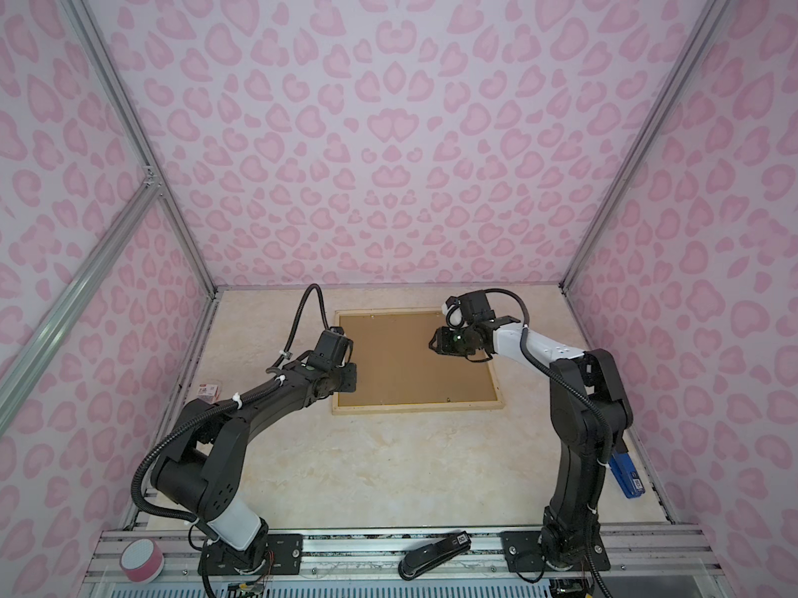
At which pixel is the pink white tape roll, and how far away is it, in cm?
(142, 561), 69.3 cm
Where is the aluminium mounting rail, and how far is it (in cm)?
(129, 561), 69.4 cm
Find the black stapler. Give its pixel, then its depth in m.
(417, 561), 0.689 m
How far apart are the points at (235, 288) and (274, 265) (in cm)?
16.5
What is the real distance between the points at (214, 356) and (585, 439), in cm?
92.2
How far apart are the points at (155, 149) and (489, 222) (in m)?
0.897
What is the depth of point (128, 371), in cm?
87.6
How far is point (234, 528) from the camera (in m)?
0.583
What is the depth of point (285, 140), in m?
0.910
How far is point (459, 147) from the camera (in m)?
0.927
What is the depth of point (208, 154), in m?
0.925
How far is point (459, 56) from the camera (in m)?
0.786
